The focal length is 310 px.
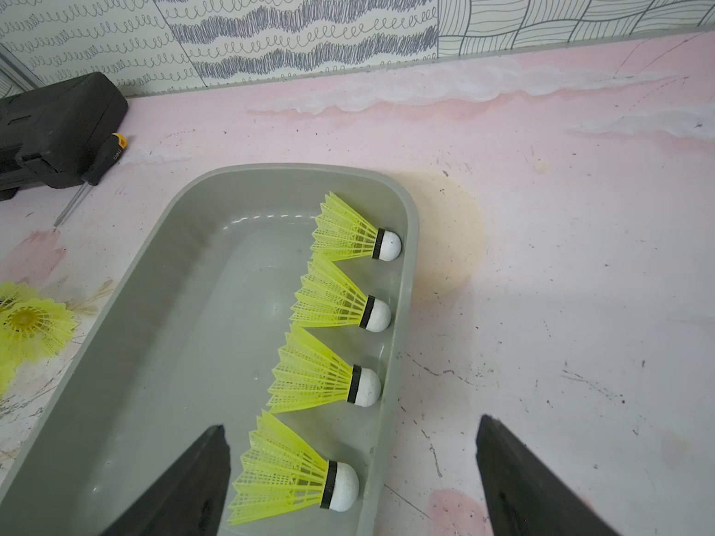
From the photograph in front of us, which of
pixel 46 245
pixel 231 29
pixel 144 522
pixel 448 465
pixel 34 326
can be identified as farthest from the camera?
pixel 231 29

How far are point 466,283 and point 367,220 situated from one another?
10.6 centimetres

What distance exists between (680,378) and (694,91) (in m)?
0.29

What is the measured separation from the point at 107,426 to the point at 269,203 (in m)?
0.24

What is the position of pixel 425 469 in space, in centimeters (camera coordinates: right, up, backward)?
(4.8, -13.3, -22.1)

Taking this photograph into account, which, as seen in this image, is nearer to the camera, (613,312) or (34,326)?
(613,312)

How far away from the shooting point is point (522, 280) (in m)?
0.27

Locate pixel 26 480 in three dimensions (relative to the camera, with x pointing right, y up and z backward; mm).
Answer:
(-238, -142, -217)

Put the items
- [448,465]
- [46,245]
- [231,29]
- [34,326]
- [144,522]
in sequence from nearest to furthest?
[144,522] → [448,465] → [34,326] → [46,245] → [231,29]

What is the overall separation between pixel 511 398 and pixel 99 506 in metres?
0.34

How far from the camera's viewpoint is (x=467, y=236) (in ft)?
0.97

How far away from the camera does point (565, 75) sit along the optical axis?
36.6cm

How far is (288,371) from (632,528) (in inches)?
8.85

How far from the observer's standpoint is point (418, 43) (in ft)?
1.45

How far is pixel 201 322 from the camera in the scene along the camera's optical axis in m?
0.31

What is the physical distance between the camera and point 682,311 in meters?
0.23

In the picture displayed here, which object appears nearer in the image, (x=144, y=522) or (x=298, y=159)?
(x=144, y=522)

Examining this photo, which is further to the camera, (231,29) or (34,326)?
(231,29)

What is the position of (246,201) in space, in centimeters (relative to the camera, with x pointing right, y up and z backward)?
(-12.4, 7.0, -34.0)

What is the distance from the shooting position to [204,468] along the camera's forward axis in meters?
0.08

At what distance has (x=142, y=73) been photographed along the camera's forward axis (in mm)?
560

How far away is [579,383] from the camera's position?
8.92 inches

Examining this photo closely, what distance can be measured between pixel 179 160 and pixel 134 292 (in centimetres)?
24.4
